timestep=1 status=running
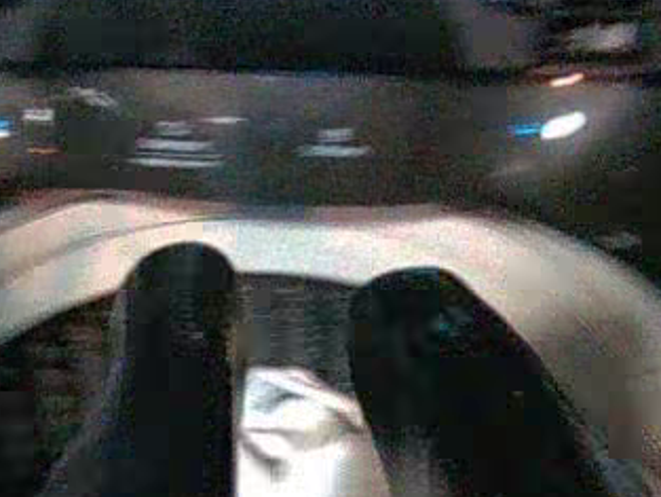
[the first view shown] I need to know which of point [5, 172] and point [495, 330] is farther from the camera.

Point [5, 172].

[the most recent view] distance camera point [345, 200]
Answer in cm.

Roughly 48 cm.

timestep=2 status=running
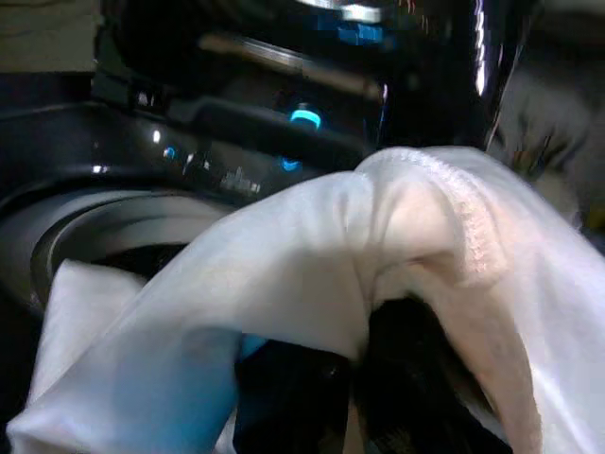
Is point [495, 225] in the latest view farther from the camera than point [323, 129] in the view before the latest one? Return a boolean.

False

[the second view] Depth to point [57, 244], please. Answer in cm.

Roughly 41 cm.

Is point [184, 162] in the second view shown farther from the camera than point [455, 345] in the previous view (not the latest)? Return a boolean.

True

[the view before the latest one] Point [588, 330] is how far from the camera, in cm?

Roughly 46 cm.

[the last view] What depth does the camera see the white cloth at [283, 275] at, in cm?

Roughly 7 cm.

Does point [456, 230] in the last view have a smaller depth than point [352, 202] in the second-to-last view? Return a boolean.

True

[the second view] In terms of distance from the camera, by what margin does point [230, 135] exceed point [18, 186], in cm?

Roughly 11 cm.

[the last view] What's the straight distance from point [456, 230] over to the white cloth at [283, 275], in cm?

Roughly 4 cm.

